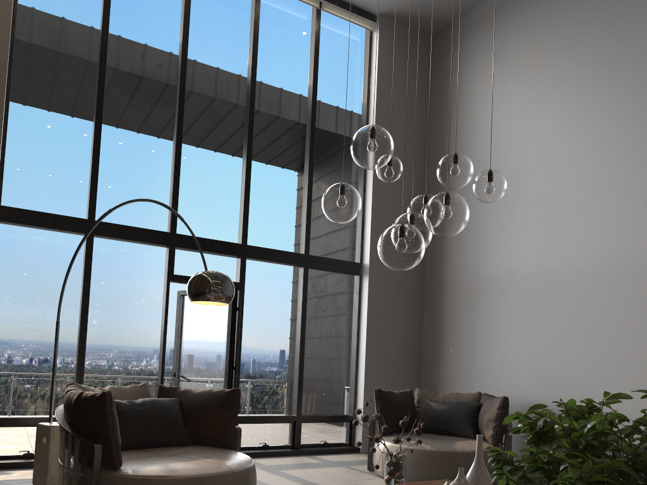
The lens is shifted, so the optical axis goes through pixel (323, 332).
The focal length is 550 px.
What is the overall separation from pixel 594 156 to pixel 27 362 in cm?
611

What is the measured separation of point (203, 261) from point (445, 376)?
4425 millimetres

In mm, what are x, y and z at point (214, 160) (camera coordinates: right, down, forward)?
(-1298, -2047, 6588)

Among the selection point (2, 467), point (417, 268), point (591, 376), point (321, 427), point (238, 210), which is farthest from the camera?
point (417, 268)

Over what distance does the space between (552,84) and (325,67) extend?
2920 mm

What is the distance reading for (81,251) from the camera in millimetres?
5821

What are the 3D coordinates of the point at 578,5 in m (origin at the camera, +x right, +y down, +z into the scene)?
(2.75, -3.52, 5.96)

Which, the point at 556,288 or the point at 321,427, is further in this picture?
the point at 321,427

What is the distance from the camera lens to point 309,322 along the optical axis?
718 cm

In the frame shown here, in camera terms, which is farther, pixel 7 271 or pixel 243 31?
pixel 243 31

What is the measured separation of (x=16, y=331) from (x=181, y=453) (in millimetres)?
2568

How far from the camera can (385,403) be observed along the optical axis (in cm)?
595

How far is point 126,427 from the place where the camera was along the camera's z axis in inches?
162

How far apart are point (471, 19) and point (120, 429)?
22.5ft

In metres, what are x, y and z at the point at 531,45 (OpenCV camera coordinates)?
(2.43, -3.37, 6.47)

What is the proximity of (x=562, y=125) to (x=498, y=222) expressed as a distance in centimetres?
124

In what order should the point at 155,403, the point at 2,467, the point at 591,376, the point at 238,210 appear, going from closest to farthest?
the point at 155,403, the point at 2,467, the point at 591,376, the point at 238,210

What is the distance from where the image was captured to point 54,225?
18.4 feet

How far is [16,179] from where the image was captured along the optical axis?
18.2 feet

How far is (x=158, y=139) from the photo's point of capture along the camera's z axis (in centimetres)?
626

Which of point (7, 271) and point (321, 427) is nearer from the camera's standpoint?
point (7, 271)

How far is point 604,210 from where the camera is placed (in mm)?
5529

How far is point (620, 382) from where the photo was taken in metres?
5.26
